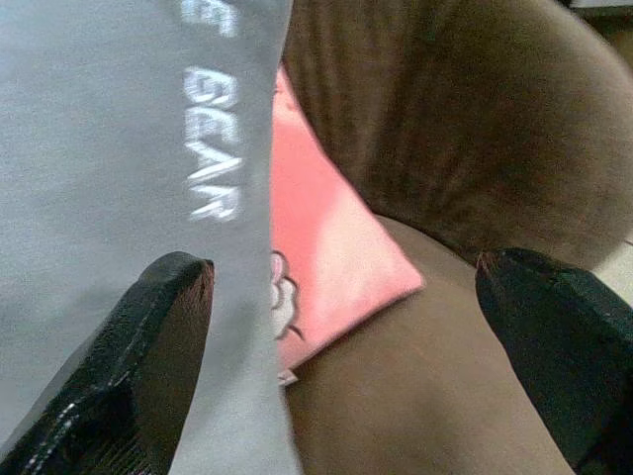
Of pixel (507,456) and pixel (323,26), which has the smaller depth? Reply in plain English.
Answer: Closer: pixel (507,456)
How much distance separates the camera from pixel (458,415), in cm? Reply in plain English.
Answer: It's about 35.7 cm away.
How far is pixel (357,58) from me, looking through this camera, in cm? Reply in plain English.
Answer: 49.5 cm from the camera.
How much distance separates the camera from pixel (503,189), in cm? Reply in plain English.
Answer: About 47.1 cm from the camera.
